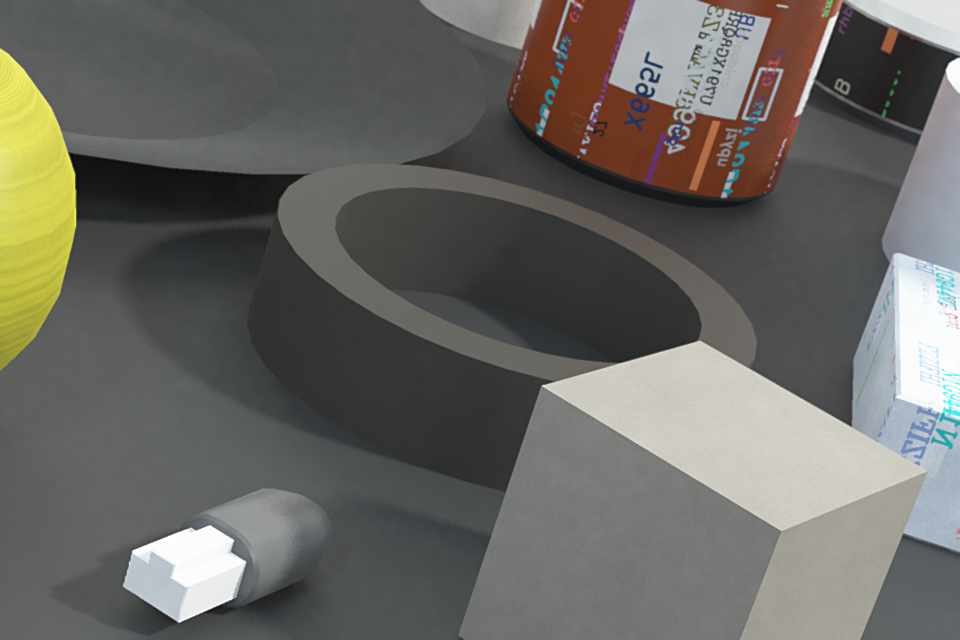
### Pixel (836, 13) and pixel (670, 485): which of them is farther from the lens?
pixel (836, 13)

### Am I right that the plug located at (231, 554) is closer to the camera than pixel (886, 435), or not?
yes

### How far from the camera would you say pixel (758, 556) is? (Unit: cm) A rough figure will do. Say it as you would aloud.
forty centimetres

### What's the 3D distance the plug located at (231, 554) to the block located at (689, 512)? (Unit: cm) A rough figure will do. Say it as you would aloud.
seven centimetres

### How far does the camera sit from pixel (548, 403)? (Unit: cm) A rough figure will do. Say it as you would aloud.
forty-two centimetres

### I'd like the distance from the camera to the block located at (689, 512). (Unit: cm) A rough figure will do. Say it as you would aloud.
forty centimetres

### I need to know if pixel (51, 334) is closer than 60 centimetres to the camera.
yes

### distance camera pixel (803, 325)
(Unit: cm) A rough figure will do. Say it as you would aloud.
sixty-one centimetres

